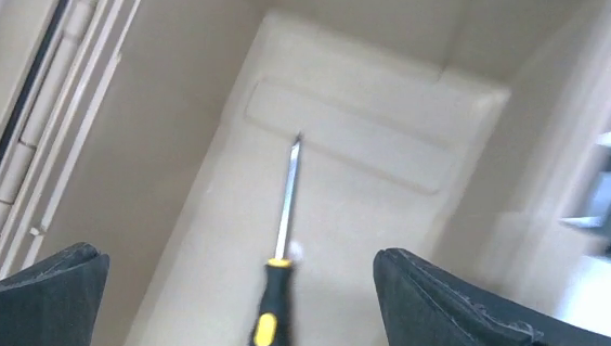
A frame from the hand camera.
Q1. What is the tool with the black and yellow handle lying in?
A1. It is lying in a beige bin.

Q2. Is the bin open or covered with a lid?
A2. Open

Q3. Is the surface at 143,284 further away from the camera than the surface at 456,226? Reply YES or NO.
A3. YES

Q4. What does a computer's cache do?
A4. It keeps often-used data close at hand so it can be reached faster.

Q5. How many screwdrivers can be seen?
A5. There is one screwdriver.

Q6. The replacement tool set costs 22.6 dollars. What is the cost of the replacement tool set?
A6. 22.6 dollars

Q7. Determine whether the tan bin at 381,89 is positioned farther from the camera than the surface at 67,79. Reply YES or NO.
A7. YES

